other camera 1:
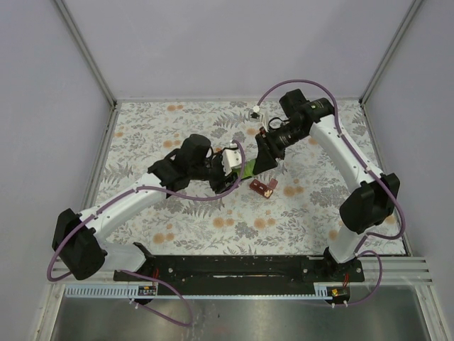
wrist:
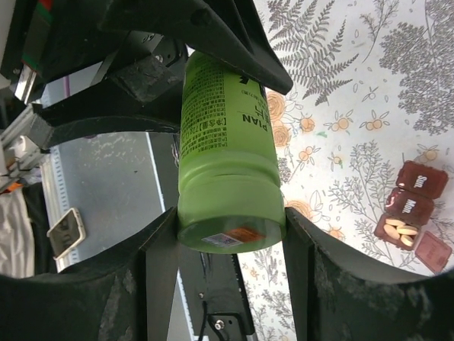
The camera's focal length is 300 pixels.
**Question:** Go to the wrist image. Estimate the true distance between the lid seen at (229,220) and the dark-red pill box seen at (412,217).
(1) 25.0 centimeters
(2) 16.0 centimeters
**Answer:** (1)

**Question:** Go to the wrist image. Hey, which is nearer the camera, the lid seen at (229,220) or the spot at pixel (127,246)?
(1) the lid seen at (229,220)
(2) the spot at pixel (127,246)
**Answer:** (2)

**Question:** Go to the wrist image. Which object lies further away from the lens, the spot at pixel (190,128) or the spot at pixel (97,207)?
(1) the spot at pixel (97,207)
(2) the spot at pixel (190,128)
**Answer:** (1)

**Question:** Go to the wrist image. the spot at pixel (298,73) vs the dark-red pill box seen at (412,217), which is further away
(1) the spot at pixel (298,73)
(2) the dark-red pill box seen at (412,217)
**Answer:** (1)

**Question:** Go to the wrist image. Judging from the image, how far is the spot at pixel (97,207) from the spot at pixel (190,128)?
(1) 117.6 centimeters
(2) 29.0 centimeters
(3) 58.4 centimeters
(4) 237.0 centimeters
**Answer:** (3)

